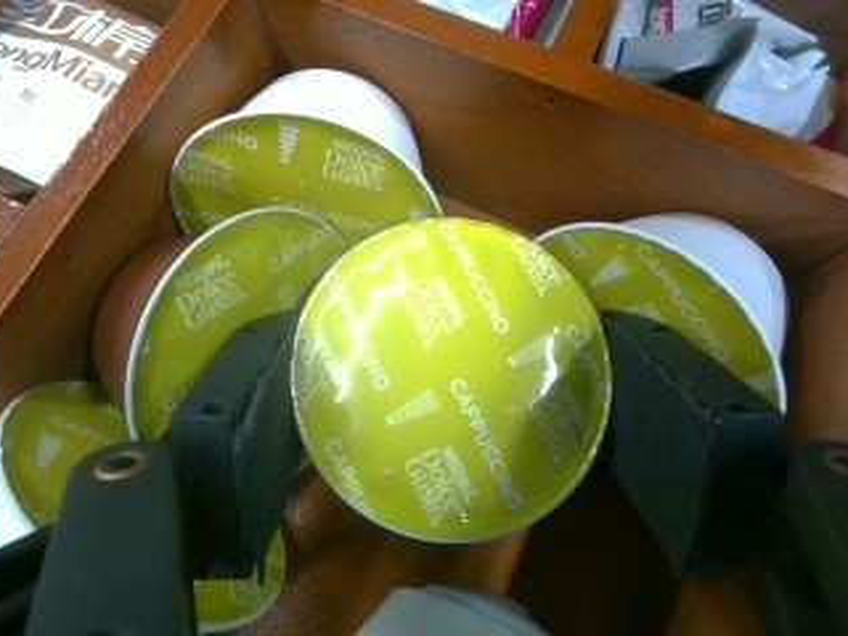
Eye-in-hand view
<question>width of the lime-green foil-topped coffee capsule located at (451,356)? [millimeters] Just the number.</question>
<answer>47</answer>
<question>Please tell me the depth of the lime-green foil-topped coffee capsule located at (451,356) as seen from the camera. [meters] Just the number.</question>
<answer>0.083</answer>
